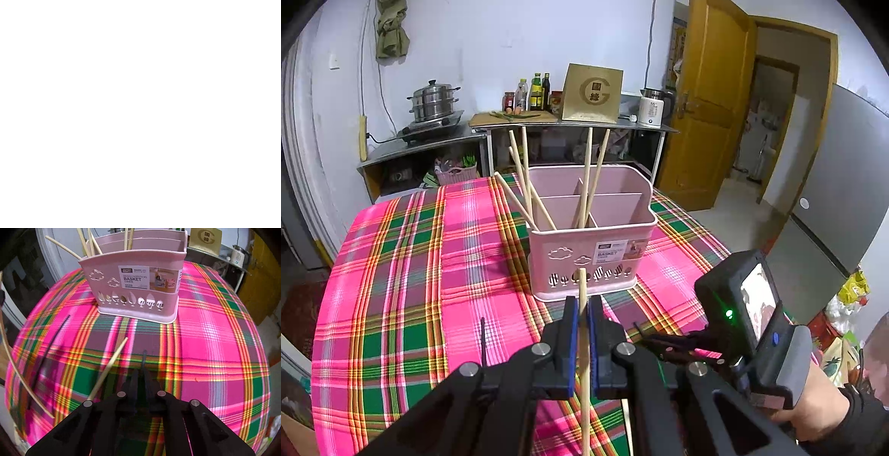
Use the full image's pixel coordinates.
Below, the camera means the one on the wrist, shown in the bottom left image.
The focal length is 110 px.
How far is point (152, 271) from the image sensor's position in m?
0.10

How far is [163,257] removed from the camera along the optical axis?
7.9 cm

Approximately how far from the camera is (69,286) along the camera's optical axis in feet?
0.95

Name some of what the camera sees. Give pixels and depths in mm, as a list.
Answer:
- thin dark stick [144,357]: 139 mm
- loose chopstick [111,364]: 136 mm

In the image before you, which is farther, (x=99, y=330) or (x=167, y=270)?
(x=99, y=330)

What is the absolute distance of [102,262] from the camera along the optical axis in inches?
3.89

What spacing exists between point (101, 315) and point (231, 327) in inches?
9.90

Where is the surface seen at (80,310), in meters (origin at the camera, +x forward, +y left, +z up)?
(0.201, 0.129, 0.076)

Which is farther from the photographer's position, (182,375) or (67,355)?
(67,355)

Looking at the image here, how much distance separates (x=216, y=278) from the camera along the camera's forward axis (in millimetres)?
254

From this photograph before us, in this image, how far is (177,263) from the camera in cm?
8.2

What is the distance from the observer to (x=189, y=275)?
256 millimetres

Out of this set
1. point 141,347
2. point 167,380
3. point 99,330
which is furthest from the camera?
point 99,330

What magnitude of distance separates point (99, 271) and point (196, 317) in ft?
0.56

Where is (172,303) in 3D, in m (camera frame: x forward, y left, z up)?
(0.137, -0.045, 0.058)

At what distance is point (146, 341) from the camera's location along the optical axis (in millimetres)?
151

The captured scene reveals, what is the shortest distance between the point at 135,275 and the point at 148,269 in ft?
0.06
